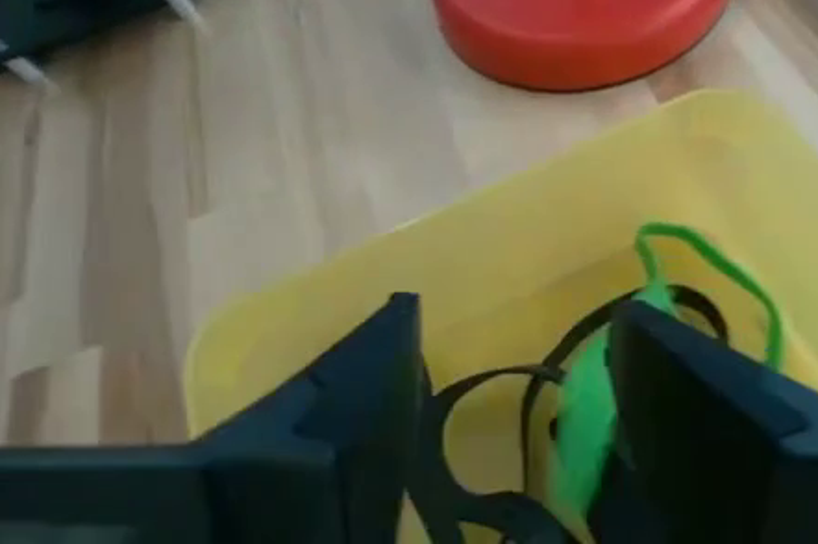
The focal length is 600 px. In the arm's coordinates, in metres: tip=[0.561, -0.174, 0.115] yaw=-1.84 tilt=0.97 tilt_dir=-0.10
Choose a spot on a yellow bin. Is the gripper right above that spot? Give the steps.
Yellow bin: pixel (513, 259)
Spot straight below the gripper: (569, 429)
Error right in the image ≈ -0.015 m
Error up in the image ≈ 0.063 m
Image right, in the arm's axes = (cos(yaw), sin(yaw)) = (cos(-1.84), sin(-1.84)) = (-0.266, -0.964)
Image up, in the arm's axes = (-sin(yaw), cos(yaw)) = (0.964, -0.266)
Move = error right · image right + error up · image up = -0.015 · (-0.266, -0.964) + 0.063 · (0.964, -0.266) = (0.065, -0.002) m
Goal = tip + move = (0.561, -0.174) + (0.065, -0.002) = (0.626, -0.176) m
Length of the move = √(0.065² + (-0.002)²) = 0.065 m
Lined up (within 0.02 m)? 0.065 ≥ 0.02, so no
